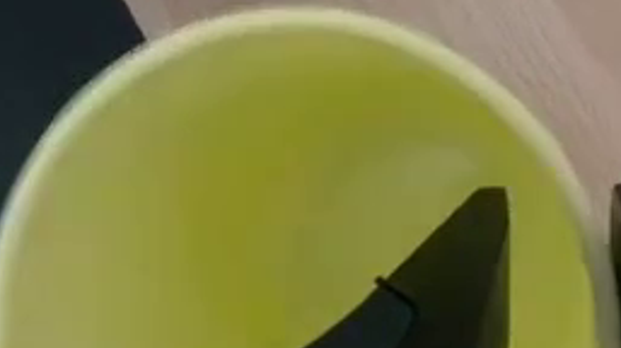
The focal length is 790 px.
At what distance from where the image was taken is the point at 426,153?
160mm

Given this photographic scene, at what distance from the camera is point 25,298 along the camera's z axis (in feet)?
0.40

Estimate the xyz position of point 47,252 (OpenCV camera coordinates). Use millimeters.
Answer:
(-36, 11, 124)

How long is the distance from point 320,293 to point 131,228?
0.170 feet

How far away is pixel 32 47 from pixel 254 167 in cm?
13.9

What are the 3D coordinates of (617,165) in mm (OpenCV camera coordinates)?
(68, -1, 167)

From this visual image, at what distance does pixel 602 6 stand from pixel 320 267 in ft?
0.28

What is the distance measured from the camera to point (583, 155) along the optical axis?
0.17m

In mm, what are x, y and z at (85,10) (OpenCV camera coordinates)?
(-67, -51, 256)

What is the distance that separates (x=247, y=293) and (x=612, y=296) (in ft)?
0.28

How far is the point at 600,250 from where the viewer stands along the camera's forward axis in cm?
10.3

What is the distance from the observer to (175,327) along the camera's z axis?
0.483 ft

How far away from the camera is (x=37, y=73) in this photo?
0.861ft

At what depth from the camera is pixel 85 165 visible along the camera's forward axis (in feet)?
0.41

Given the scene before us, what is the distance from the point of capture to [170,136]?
0.13 meters

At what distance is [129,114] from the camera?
0.12m

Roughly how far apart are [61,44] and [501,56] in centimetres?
14.6

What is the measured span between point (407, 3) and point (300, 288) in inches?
2.67
